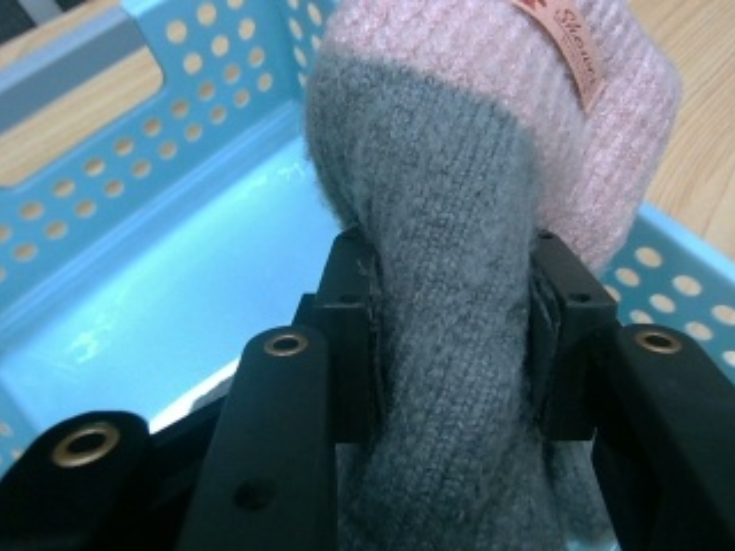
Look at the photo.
measured distance the spot at (485, 352) to the grey-pink knit sock at (465, 230): 2 cm
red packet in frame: no
